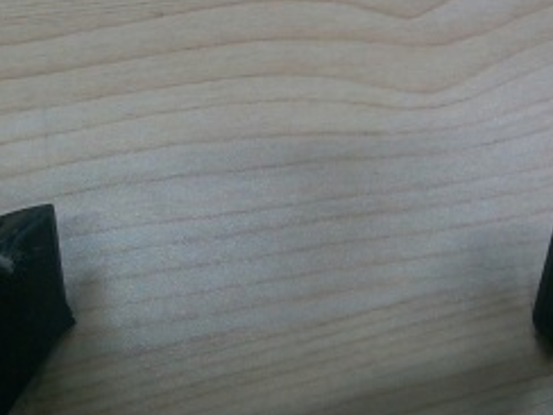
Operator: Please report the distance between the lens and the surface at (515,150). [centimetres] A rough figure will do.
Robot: 12
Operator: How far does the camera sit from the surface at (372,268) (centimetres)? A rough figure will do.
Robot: 10
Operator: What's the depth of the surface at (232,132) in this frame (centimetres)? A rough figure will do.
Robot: 12
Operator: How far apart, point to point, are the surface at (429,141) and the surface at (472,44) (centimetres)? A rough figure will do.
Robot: 3
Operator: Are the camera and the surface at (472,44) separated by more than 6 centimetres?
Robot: yes
